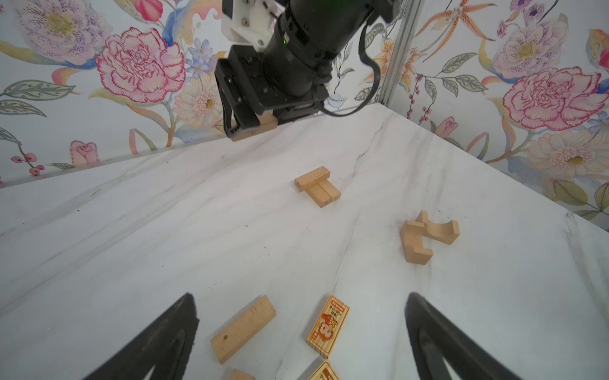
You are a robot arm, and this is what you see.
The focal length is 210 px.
Input: Along the direction of approach, how far does the monkey-printed block at (322, 337) lie ahead of the tips?
(A) 0.185 metres (B) 0.088 metres
Output: (B) 0.088 metres
Input: fingertips to the bare block at (442, 232) under 0.2 metres?
(A) Yes (B) No
Output: (B) No
Input: Please find the distance between the plain wood block at (239, 331) and the gripper's fingertips.
(A) 0.108 metres (B) 0.205 metres
Output: (B) 0.205 metres
Input: Homework: in the wrist camera image, how far above or below the gripper axis is the monkey-printed block at (322, 337)?
(A) down by 0.175 metres (B) up by 0.175 metres
Output: (A) down by 0.175 metres
Input: side-to-side offset of the monkey-printed block at (322, 337) from fingertips
(A) right by 0.027 metres (B) left by 0.027 metres
Output: (A) right by 0.027 metres
